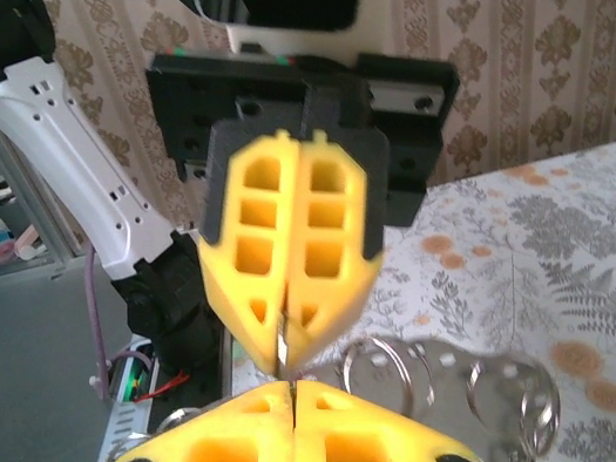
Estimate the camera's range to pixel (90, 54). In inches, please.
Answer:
24.7
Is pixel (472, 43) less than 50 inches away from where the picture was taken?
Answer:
yes
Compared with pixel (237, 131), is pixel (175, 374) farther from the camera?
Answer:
yes
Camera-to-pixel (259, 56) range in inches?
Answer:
5.9
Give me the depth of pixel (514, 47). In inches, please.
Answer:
27.6
